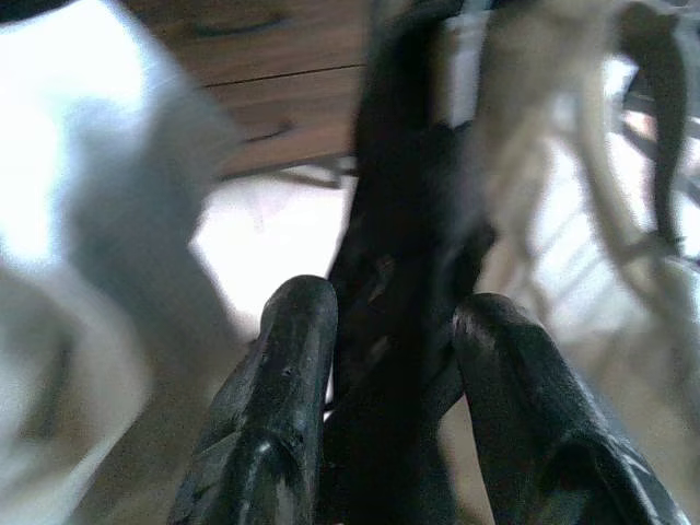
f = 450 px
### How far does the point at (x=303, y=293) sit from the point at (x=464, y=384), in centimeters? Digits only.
4.1

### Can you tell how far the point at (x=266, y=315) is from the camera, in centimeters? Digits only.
7.9

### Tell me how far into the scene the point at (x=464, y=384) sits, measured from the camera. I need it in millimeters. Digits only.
96

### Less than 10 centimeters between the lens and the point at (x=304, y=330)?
yes

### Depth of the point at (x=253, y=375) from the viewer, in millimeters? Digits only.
65

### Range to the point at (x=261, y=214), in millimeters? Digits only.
852

